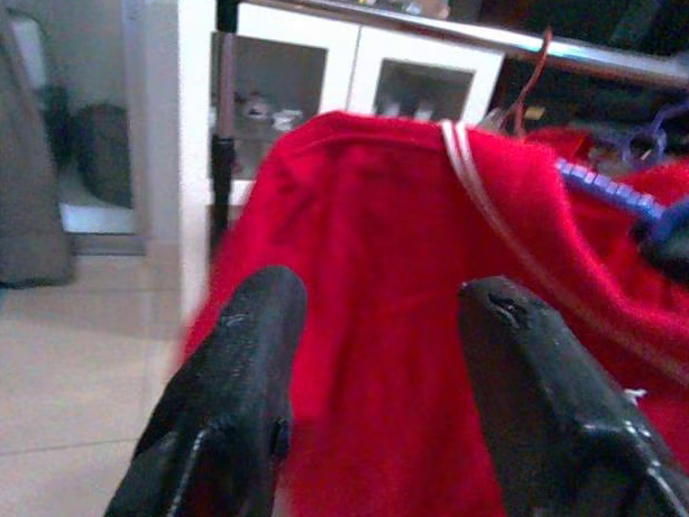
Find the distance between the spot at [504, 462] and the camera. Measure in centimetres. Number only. 7.5
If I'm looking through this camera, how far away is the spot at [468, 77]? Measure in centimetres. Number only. 107.7
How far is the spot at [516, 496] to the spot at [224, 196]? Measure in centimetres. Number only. 57.7
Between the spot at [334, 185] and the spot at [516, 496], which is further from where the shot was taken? spot at [334, 185]
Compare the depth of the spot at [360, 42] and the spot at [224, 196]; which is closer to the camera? spot at [224, 196]
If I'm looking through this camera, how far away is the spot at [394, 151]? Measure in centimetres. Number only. 23.8
